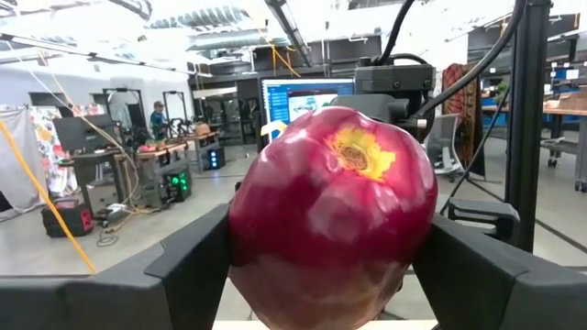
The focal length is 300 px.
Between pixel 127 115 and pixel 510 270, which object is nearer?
pixel 510 270

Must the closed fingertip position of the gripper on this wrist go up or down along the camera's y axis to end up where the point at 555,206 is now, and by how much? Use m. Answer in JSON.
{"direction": "down", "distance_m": 0.418}

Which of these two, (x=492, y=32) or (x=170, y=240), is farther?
(x=492, y=32)

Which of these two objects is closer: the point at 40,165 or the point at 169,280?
the point at 169,280

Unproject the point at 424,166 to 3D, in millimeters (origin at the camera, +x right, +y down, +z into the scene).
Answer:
(38, 0, 87)

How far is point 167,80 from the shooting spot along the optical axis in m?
5.566

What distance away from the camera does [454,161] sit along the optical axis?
3342 millimetres

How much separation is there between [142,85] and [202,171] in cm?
194.2

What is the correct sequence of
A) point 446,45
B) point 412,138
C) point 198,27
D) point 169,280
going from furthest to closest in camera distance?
1. point 446,45
2. point 198,27
3. point 412,138
4. point 169,280

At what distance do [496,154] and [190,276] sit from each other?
6.213 meters

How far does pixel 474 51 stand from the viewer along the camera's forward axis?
5.504m

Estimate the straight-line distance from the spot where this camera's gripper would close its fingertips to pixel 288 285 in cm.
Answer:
3.3

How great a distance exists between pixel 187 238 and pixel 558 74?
620.8cm

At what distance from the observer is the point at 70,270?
2.878 m

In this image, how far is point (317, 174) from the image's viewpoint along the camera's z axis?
0.254 feet

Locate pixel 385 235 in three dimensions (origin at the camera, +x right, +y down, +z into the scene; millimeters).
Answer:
(23, 17, 76)

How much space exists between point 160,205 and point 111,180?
801 mm

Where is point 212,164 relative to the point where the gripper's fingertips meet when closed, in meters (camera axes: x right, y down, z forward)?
(-1.687, -0.086, 5.854)

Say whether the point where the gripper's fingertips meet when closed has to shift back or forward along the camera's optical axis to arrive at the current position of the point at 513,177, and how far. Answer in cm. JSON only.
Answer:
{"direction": "forward", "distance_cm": 38.0}

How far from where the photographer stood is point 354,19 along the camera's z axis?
4906 mm

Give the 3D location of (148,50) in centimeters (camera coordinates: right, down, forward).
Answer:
(-260.0, -206.0, 518.4)

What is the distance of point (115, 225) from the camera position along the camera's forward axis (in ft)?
12.808

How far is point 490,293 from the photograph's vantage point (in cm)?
6.7

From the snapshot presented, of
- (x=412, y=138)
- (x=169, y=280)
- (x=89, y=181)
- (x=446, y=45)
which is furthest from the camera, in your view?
(x=446, y=45)

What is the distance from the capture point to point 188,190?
488.4cm

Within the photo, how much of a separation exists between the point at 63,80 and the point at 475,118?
6475 millimetres

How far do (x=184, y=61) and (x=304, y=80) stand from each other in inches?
192.12
